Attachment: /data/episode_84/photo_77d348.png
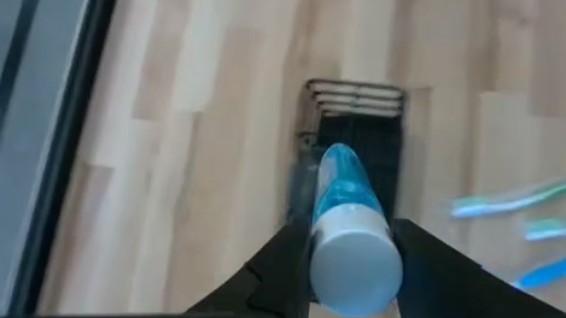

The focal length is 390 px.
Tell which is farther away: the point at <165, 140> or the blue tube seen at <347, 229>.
the point at <165, 140>

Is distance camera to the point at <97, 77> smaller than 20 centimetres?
nope

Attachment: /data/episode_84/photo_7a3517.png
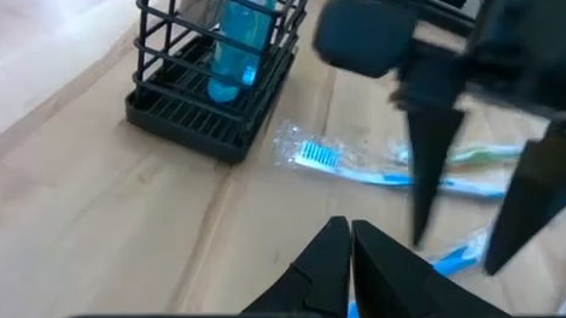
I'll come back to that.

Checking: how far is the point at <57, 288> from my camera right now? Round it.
17 centimetres

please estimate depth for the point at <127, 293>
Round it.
18 centimetres

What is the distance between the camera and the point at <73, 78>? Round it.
29 centimetres

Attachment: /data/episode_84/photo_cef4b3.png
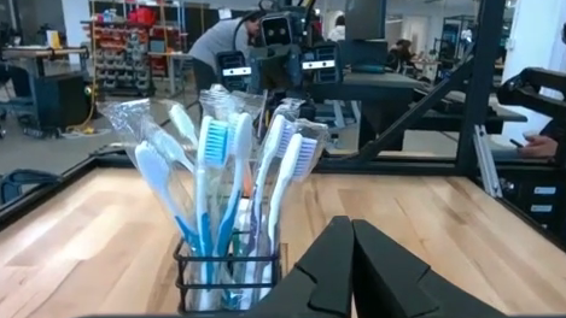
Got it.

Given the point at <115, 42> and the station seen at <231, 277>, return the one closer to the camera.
the station seen at <231, 277>

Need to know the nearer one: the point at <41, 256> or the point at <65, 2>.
the point at <41, 256>

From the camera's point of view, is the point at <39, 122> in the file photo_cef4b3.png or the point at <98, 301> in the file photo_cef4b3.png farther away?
the point at <39, 122> in the file photo_cef4b3.png

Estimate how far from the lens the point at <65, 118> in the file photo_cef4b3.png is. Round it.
334 centimetres

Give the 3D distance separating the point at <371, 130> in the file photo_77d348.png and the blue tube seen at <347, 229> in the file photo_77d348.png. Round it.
28 centimetres

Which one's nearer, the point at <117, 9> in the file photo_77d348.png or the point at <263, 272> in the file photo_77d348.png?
the point at <263, 272> in the file photo_77d348.png

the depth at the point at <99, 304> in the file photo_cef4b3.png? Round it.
37 centimetres

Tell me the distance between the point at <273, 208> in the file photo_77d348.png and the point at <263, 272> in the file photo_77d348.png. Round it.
30 centimetres

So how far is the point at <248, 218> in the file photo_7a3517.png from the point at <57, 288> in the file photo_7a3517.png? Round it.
10 centimetres

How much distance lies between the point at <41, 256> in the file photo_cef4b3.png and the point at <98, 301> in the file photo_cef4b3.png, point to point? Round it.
12 centimetres

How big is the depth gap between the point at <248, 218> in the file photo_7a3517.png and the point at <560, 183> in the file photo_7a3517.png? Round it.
7 centimetres

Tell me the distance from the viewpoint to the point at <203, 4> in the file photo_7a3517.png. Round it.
27 centimetres

